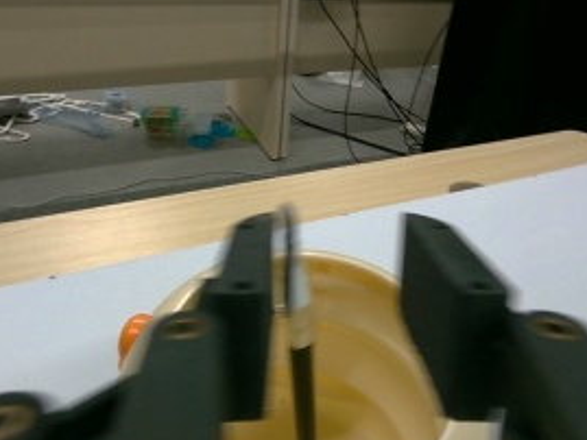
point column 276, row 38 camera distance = 152 cm.
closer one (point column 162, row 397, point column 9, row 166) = Point column 162, row 397.
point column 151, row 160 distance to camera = 170 cm.
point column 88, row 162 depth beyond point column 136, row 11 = 35 cm.
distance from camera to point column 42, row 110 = 195 cm.
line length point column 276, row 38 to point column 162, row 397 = 159 cm.
